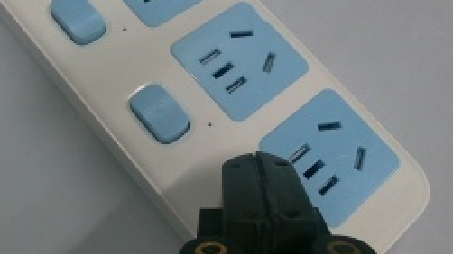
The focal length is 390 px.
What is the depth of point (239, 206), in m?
0.080
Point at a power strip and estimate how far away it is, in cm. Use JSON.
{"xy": [197, 87], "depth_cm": 12.4}
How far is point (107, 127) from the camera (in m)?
0.118
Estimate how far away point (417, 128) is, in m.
0.164
